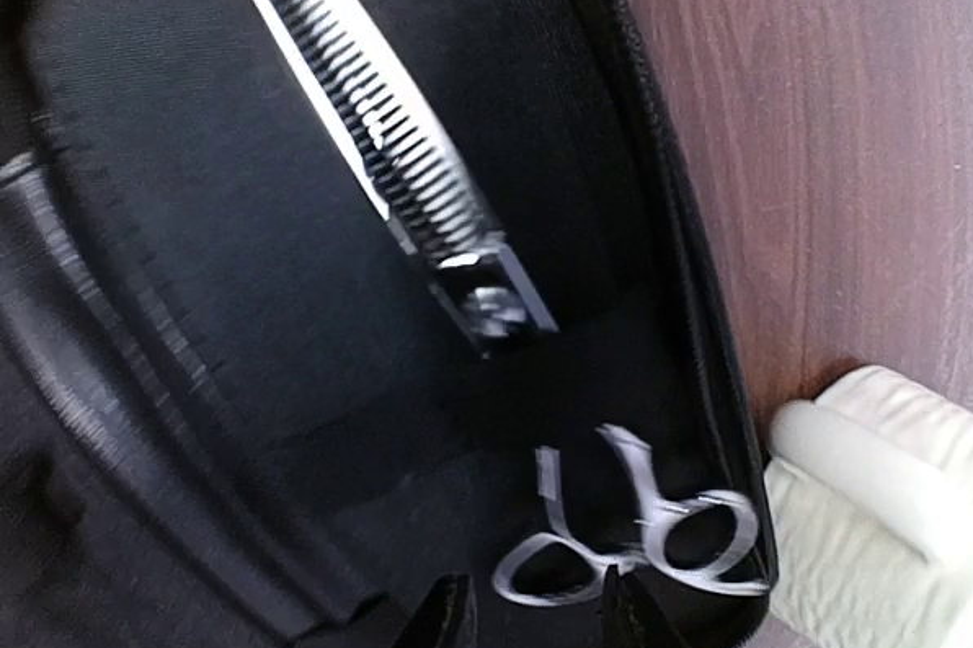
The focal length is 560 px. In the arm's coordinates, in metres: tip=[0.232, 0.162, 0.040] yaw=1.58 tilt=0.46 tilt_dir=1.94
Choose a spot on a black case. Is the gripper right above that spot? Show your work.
Black case: pixel (258, 397)
Going straight down, the gripper lands at: (488, 524)
Error right in the picture ≈ -0.042 m
Error up in the picture ≈ 0.037 m
Picture right, in the arm's axes = (cos(yaw), sin(yaw)) = (cos(1.58), sin(1.58)) = (-0.009, 1.000)
Picture up, in the arm's axes = (-sin(yaw), cos(yaw)) = (-1.000, -0.009)
Move = error right × picture right + error up × picture up = -0.042 × (-0.009, 1.000) + 0.037 × (-1.000, -0.009) = (-0.037, -0.042) m
Target = tip + move = (0.232, 0.162) + (-0.037, -0.042) = (0.195, 0.120) m
Distance to move = √((-0.037)² + (-0.042)²) = 0.056 m
Lined up (within 0.02 m)? 0.056 ≥ 0.02, so no
